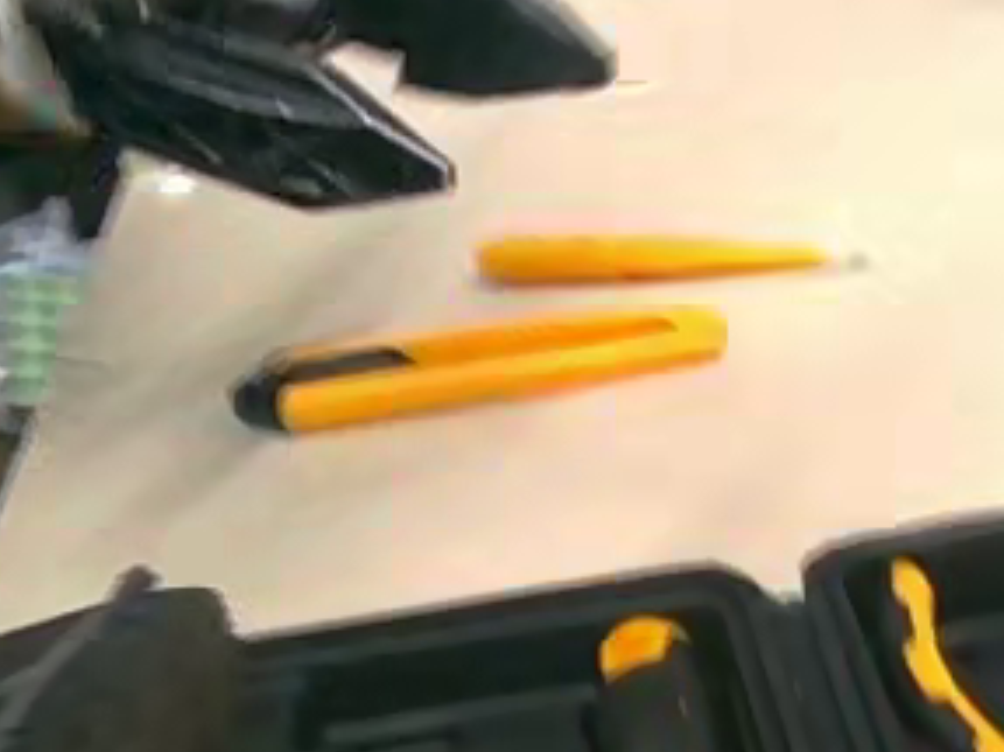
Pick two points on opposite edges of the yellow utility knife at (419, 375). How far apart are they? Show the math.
Actual span ≈ 14.1 cm
Endpoints: (235, 405), (725, 326)
Span in pixels = √((725 - 235)² + (405 - 326)²) = 496 px
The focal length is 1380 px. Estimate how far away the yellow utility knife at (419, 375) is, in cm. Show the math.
Depth = focal length × actual span / span in pixels = 1380 × 14.1 / 496 = 39.2 cm
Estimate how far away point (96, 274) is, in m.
0.485
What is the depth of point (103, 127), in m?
0.300
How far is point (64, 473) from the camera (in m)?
0.382
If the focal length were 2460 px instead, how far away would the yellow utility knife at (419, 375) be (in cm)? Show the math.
Depth = focal length × actual span / span in pixels = 2460 × 14.1 / 496 = 69.9 cm
